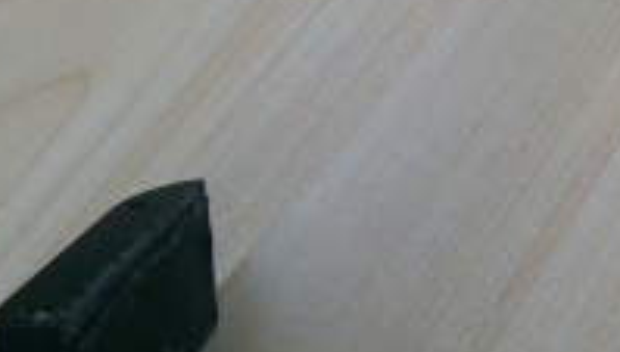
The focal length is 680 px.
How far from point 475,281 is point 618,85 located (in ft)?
0.152

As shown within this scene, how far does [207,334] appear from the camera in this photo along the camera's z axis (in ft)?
0.325

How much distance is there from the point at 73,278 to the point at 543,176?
0.242ft

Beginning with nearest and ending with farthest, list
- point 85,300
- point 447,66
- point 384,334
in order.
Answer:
point 85,300, point 384,334, point 447,66

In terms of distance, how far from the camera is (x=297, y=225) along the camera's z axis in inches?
4.36

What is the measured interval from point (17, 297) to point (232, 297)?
1.71 inches

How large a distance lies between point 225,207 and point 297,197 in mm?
12

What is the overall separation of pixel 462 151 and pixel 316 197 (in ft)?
0.085

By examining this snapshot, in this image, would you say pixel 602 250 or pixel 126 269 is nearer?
pixel 126 269

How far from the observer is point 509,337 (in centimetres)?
9.7

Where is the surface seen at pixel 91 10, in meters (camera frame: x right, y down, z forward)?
(-0.041, -0.032, 0.138)

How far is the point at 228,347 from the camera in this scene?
0.337ft

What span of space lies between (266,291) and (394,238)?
0.021 m

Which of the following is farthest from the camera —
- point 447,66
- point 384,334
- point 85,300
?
point 447,66

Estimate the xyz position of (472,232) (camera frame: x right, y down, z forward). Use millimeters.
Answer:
(26, 9, 106)

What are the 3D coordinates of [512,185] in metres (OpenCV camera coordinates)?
(0.034, 0.002, 0.109)

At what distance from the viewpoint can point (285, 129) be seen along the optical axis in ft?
0.393

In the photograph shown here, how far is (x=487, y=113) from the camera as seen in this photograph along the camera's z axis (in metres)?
0.116

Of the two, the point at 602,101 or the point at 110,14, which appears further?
the point at 110,14

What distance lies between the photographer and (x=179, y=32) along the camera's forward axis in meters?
0.133

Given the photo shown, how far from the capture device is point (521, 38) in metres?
0.122

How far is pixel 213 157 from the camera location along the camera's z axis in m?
0.119
